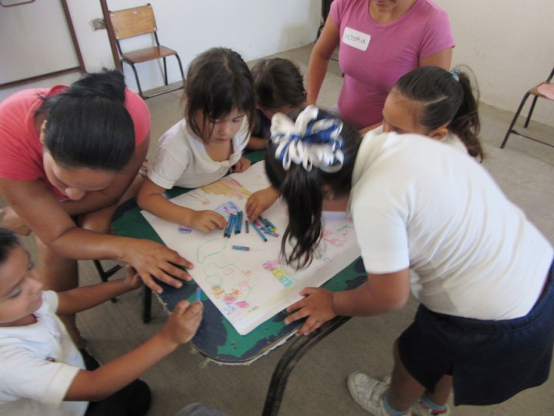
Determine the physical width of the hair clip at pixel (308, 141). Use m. 0.114 meters
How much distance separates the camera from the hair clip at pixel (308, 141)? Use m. 0.760 meters
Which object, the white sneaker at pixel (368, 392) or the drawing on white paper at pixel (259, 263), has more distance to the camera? the white sneaker
